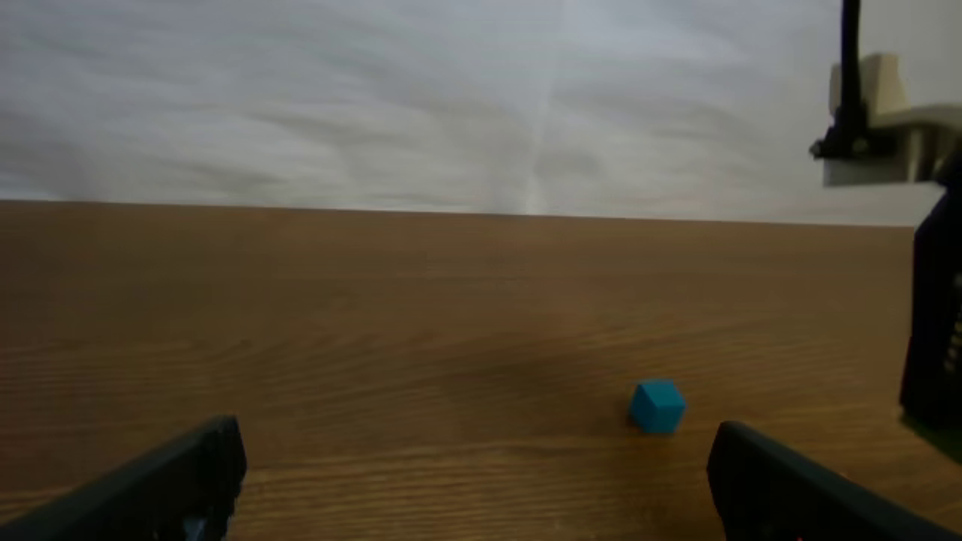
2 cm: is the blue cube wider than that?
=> yes
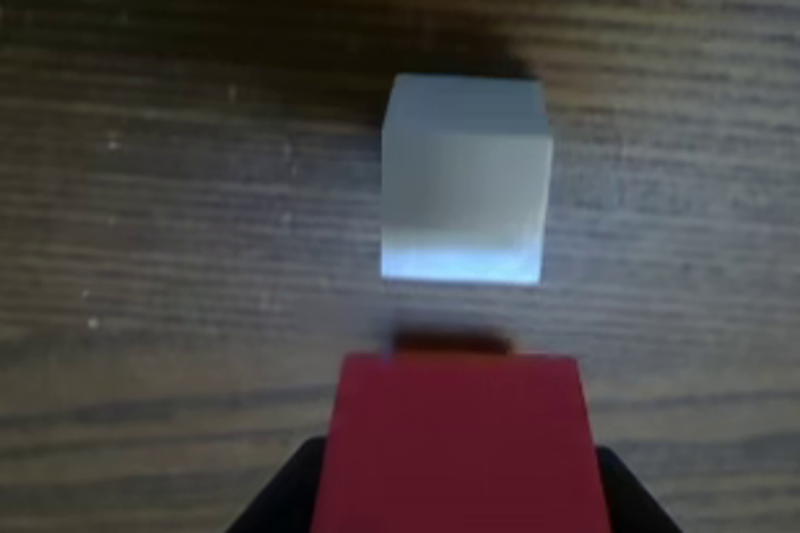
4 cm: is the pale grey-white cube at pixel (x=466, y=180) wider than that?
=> no
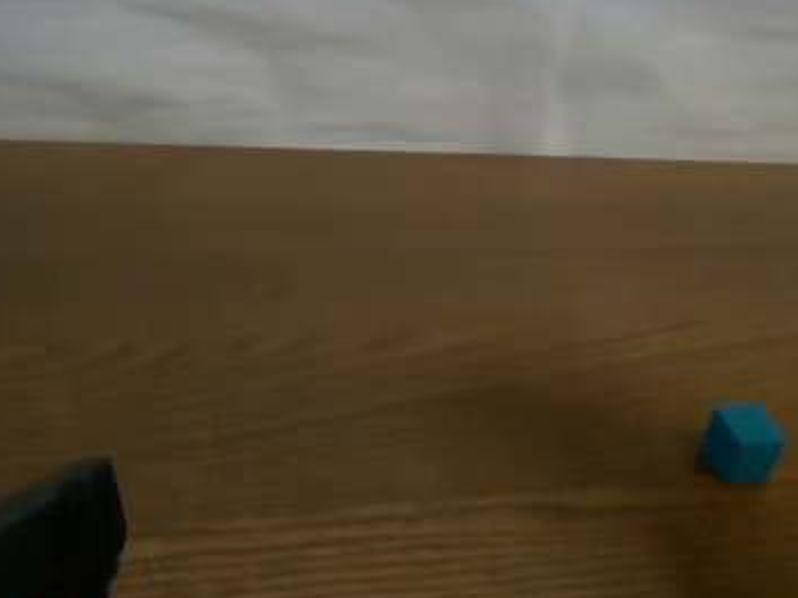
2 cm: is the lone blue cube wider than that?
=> yes
